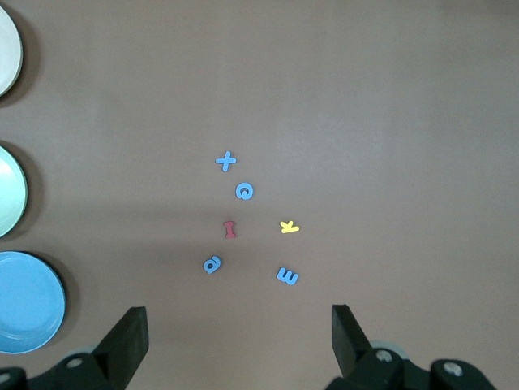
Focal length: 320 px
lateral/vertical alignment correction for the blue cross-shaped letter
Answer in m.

0.05 meters left, 0.08 meters up

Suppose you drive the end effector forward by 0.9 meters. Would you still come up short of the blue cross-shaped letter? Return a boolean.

False

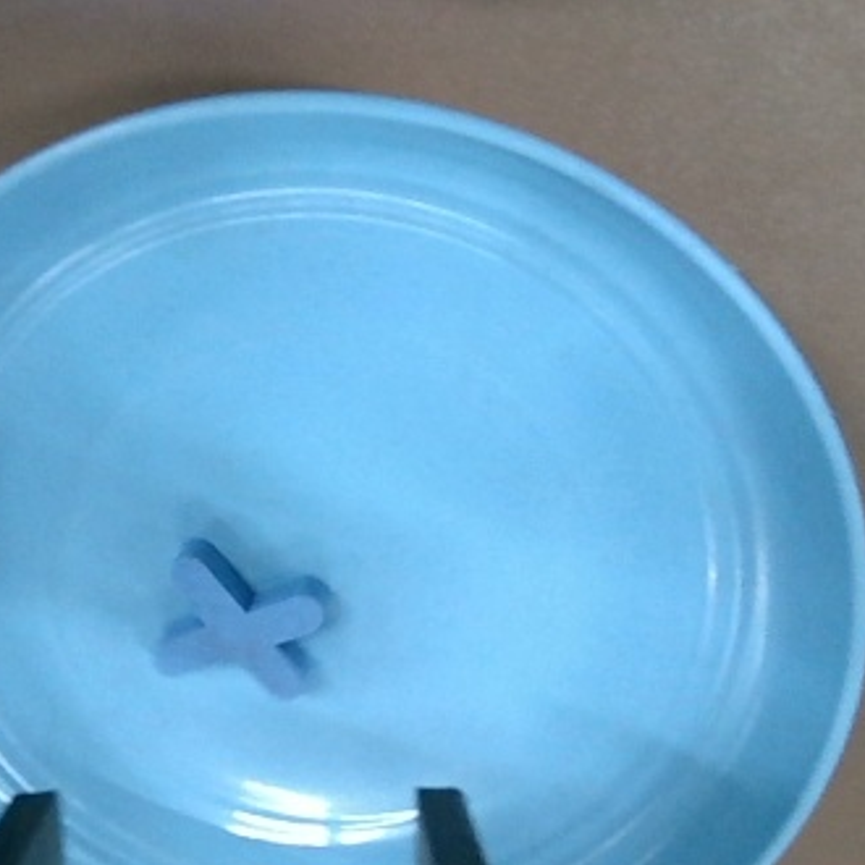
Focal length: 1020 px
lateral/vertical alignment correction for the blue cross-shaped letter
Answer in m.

0.00 meters right, 0.02 meters up

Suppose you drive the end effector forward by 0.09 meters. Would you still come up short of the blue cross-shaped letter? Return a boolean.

False

